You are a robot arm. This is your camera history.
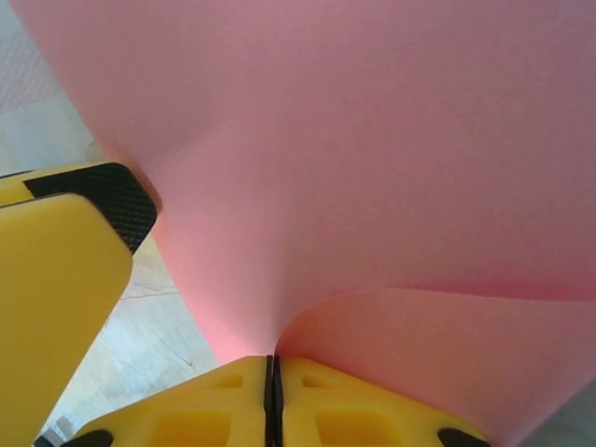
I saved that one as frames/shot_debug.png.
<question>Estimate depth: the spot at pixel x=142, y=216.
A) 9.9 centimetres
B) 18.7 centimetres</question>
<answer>A)</answer>
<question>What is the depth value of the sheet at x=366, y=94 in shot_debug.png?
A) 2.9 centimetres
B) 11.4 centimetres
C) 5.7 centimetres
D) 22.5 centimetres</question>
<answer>C)</answer>
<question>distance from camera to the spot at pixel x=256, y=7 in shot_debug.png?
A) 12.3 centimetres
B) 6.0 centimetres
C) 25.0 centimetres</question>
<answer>B)</answer>
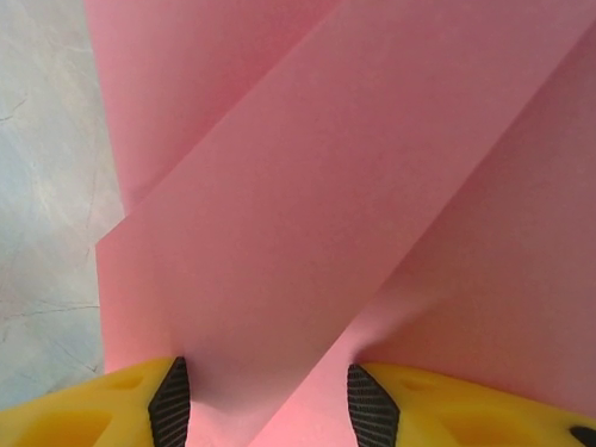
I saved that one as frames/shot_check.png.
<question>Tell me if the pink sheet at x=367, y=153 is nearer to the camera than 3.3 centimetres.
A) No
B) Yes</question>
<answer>A)</answer>
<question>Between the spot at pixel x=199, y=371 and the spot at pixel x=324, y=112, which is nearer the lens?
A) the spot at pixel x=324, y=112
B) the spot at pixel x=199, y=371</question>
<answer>A)</answer>
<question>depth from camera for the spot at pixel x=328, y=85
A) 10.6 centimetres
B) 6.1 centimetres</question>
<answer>B)</answer>
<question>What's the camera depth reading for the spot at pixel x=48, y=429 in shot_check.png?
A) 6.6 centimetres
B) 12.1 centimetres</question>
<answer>A)</answer>
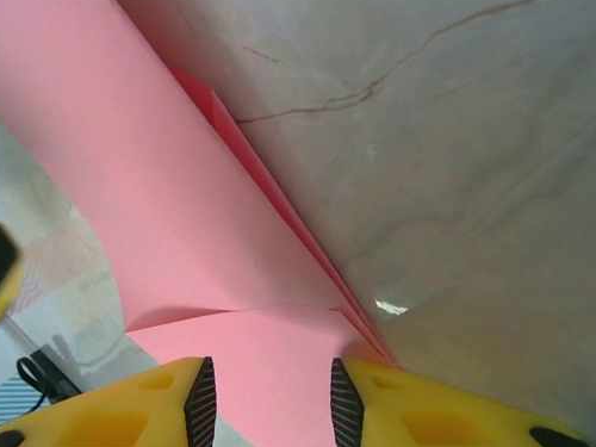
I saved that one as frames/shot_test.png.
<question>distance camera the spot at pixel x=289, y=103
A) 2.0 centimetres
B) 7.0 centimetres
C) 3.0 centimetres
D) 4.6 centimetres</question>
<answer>B)</answer>
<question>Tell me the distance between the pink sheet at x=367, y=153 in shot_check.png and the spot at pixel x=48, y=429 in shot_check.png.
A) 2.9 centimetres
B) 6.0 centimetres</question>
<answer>B)</answer>
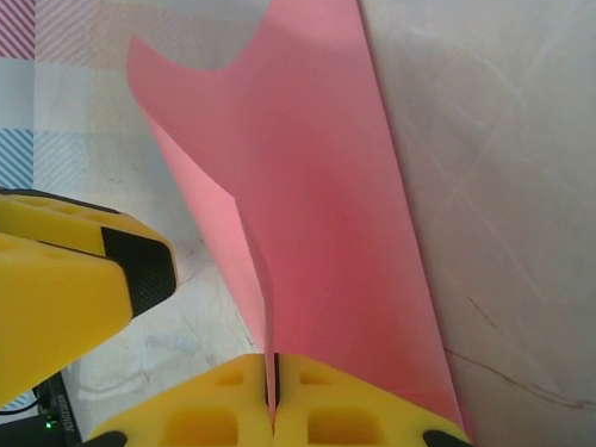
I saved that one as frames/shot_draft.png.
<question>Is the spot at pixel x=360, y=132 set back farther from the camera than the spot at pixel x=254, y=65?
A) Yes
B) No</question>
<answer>B)</answer>
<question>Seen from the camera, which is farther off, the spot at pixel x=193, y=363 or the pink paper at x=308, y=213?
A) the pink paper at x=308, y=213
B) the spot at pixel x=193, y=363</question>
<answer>B)</answer>
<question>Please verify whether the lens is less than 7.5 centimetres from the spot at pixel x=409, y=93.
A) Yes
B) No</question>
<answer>B)</answer>
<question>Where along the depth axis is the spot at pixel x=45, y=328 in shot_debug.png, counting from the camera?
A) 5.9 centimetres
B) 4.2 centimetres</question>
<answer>A)</answer>
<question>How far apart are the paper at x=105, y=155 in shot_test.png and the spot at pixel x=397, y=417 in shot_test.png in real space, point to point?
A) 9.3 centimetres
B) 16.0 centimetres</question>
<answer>A)</answer>
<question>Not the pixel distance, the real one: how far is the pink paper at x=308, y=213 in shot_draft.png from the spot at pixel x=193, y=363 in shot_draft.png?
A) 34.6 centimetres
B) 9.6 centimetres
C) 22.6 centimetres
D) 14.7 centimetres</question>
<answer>B)</answer>
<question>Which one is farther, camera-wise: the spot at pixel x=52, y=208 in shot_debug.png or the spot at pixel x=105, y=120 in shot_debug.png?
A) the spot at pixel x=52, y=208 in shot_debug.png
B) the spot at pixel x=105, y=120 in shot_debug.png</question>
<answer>B)</answer>
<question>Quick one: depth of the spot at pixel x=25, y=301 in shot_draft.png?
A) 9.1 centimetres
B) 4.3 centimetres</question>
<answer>A)</answer>
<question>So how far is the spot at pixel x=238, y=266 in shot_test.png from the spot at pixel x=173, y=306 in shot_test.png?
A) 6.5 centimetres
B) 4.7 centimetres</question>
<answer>B)</answer>
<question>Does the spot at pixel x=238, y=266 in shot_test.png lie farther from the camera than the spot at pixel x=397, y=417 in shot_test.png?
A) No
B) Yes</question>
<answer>B)</answer>
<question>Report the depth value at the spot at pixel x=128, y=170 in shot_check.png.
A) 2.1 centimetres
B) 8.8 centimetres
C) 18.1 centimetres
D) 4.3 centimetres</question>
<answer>B)</answer>
